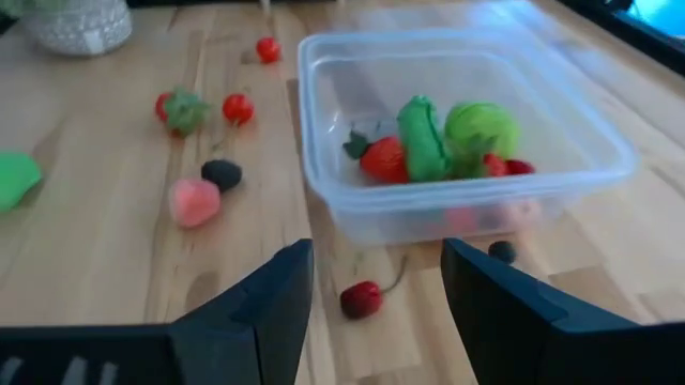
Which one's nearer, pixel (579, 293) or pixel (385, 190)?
pixel (385, 190)

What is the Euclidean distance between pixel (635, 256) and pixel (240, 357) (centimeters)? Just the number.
25.3

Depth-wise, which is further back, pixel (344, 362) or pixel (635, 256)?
pixel (635, 256)

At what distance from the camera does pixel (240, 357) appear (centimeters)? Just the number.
5.3

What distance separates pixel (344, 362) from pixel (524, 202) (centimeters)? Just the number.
13.1

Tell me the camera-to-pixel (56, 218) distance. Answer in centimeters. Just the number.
22.5

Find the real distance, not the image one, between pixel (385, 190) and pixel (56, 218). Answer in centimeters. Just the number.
22.2

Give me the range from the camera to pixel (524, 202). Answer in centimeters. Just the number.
19.6

